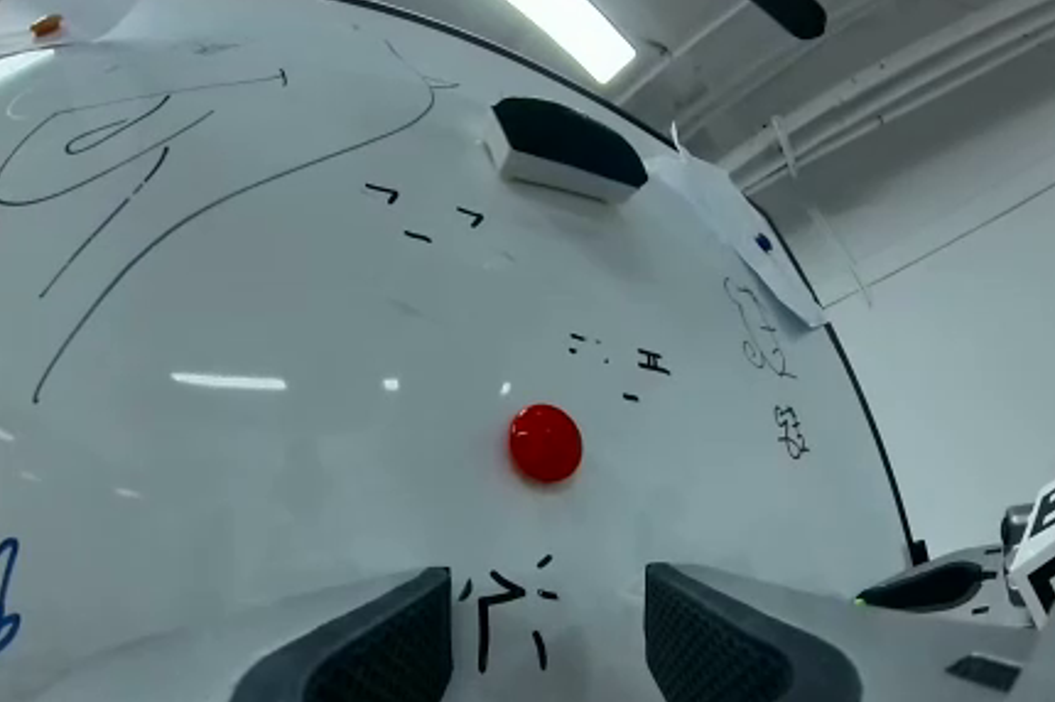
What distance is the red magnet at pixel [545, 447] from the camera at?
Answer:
13 centimetres
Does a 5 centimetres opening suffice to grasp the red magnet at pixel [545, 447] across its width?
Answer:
yes
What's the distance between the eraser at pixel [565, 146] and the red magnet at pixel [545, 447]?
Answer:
19 centimetres
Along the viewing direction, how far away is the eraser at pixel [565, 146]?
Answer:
21 centimetres
